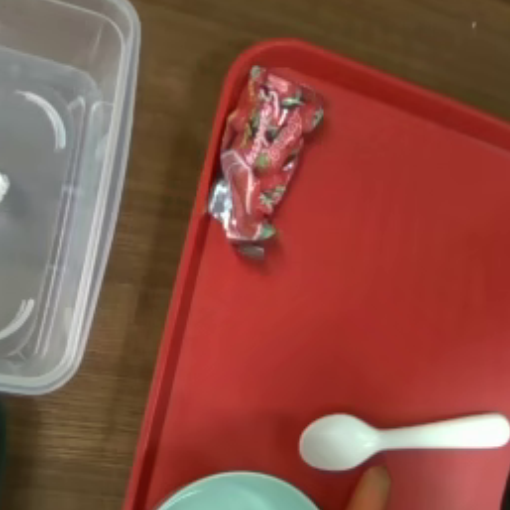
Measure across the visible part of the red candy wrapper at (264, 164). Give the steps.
True size: about 4.8 cm
Opposite edges: (223, 148), (292, 175)
Size in the image = sqrt((292 - 223)^2 + (175 - 148)^2) = 74 px
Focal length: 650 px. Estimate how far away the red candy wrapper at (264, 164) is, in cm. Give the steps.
Distance = focal length * true size / size in the image = 650 * 4.8 / 74 = 42.2 cm
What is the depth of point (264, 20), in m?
0.434
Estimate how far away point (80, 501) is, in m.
0.353
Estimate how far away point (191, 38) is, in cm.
41.6
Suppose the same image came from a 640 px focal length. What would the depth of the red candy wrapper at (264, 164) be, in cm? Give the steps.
Distance = focal length * true size / size in the image = 640 * 4.8 / 74 = 41.5 cm
